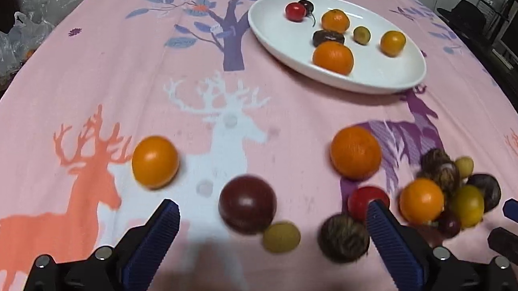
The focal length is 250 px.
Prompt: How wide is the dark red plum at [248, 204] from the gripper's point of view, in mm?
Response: 37

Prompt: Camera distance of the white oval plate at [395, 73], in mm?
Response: 304

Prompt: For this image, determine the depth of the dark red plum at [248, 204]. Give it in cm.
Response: 14.2

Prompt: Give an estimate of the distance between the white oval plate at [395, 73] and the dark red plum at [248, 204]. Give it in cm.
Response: 27.8

